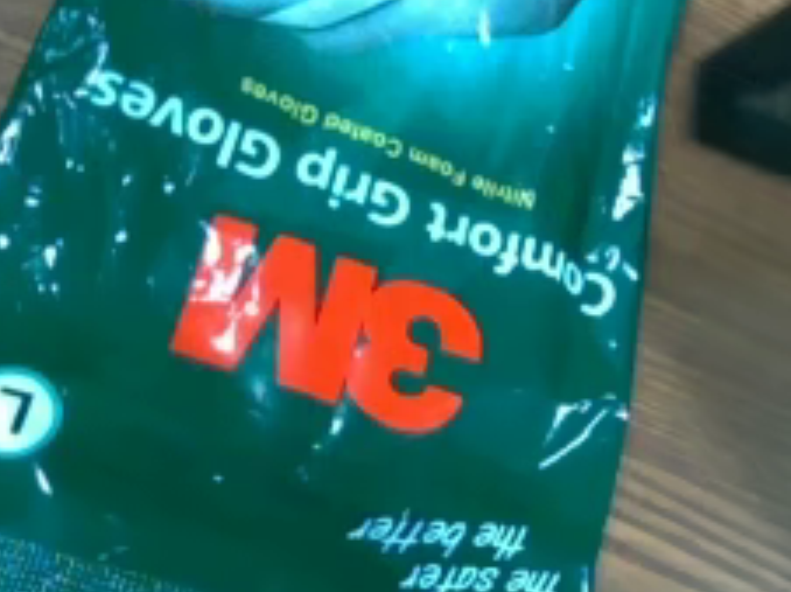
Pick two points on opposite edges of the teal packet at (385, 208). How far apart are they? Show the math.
Real size ≈ 13.1 cm
Edges: (5, 117), (638, 270)
Apparent size = sqrt((638 - 5)^2 + (270 - 117)^2) = 651 px
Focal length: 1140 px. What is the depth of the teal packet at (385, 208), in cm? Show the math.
Distance from the camera = focal length * real size / apparent size = 1140 * 13.1 / 651 = 22.9 cm
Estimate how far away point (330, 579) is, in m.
0.21
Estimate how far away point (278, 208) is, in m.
0.22
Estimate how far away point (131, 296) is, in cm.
20.8
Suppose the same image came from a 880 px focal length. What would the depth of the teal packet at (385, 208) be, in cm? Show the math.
Distance from the camera = focal length * real size / apparent size = 880 * 13.1 / 651 = 17.7 cm
